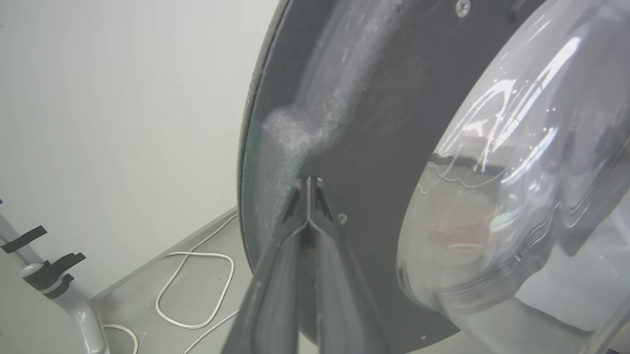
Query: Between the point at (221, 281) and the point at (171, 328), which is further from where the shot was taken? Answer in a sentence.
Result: Of the point at (171, 328) and the point at (221, 281), the one farther from the camera is the point at (221, 281).
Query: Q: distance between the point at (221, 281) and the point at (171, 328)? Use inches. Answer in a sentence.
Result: In the real scene, the point at (221, 281) and the point at (171, 328) are separated by 6.4 inches, point to point.
